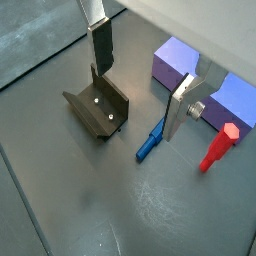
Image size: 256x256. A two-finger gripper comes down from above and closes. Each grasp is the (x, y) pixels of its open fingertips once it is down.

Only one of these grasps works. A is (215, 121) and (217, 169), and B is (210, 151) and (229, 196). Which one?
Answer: A

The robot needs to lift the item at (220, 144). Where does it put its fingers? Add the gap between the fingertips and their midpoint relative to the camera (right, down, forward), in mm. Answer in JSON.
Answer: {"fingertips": [[209, 132], [233, 158]], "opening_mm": 44, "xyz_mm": [152, 20, 246]}

